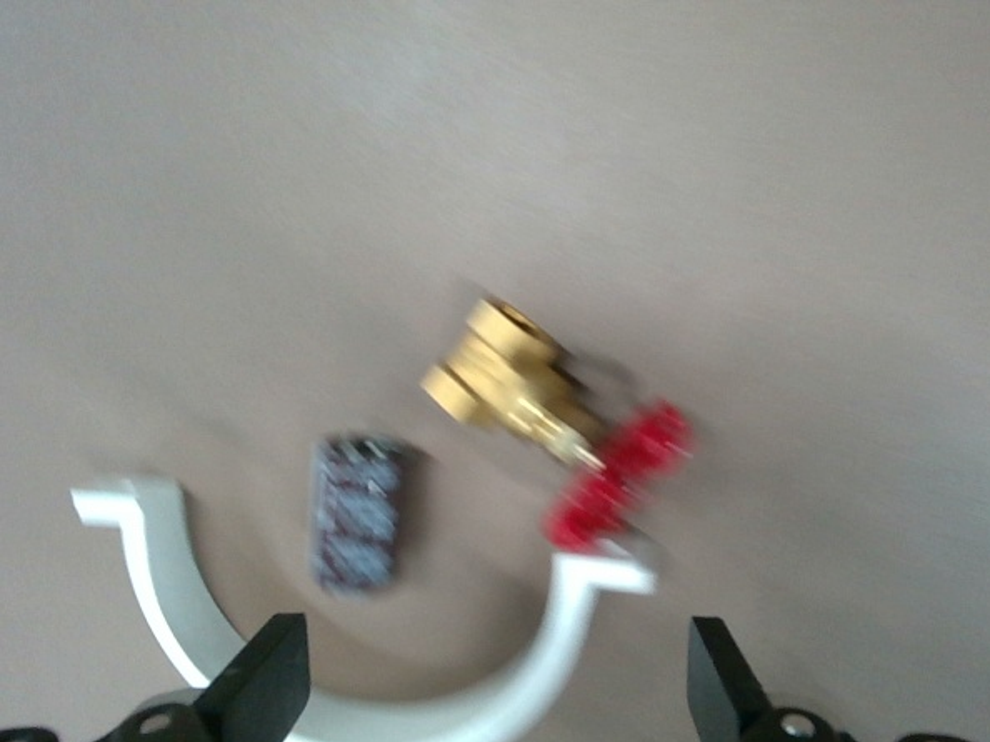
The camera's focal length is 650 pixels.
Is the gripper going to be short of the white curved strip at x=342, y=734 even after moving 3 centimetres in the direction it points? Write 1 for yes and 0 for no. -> 1
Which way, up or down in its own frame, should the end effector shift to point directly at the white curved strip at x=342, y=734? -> Down
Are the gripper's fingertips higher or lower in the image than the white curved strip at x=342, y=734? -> Higher
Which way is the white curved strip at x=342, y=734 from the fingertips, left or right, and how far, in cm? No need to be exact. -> Left 6 centimetres
